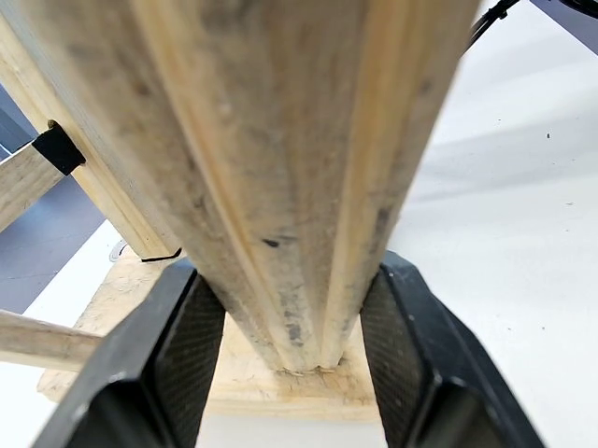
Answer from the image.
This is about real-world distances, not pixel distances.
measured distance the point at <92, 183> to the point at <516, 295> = 27.6cm.
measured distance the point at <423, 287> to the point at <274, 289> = 3.4cm.
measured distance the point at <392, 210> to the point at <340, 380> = 8.7cm.
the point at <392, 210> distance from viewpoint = 5.6cm.
